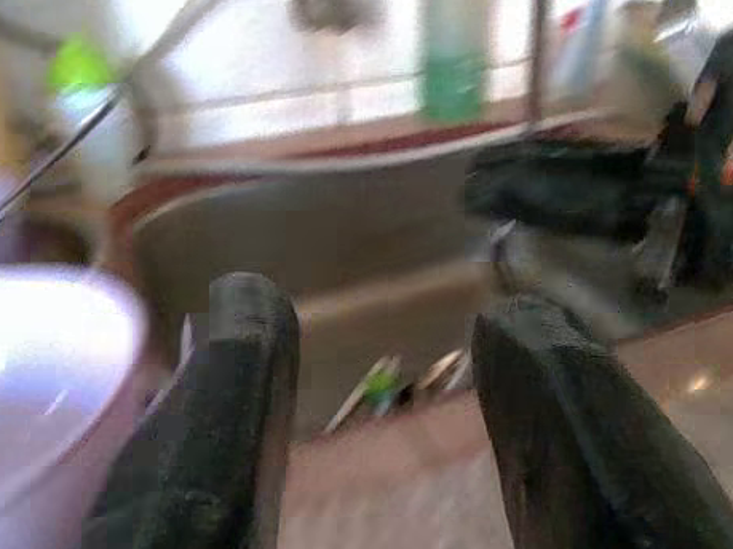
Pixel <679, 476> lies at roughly 6cm from the camera.
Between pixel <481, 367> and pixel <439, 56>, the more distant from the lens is pixel <439, 56>.
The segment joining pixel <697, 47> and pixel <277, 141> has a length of 46cm.
